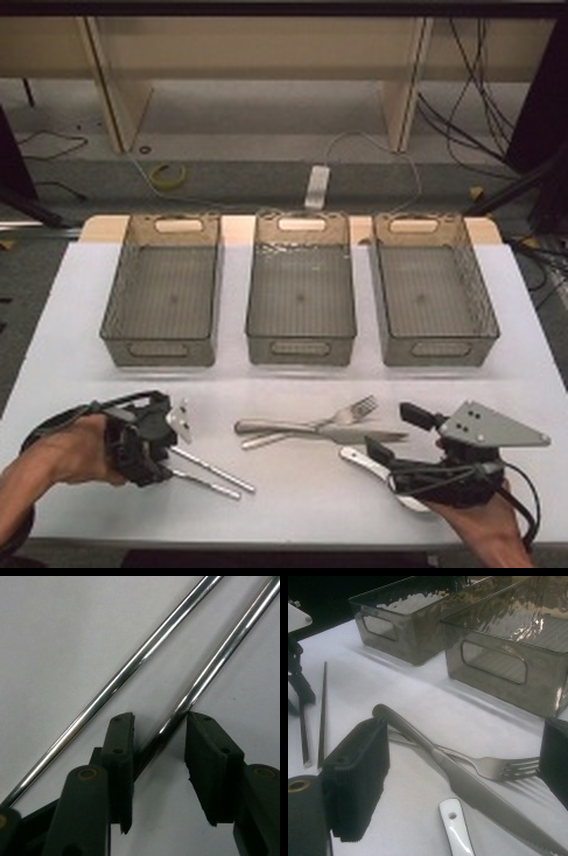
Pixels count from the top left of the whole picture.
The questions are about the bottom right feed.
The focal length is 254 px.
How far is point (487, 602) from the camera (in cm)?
33.8
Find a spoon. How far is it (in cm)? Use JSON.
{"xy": [455, 821], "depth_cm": 18.4}
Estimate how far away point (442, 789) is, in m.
0.215
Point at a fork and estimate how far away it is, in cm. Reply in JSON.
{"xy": [492, 765], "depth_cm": 22.5}
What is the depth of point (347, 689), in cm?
34.8
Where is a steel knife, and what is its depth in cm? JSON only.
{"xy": [452, 773], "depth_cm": 22.4}
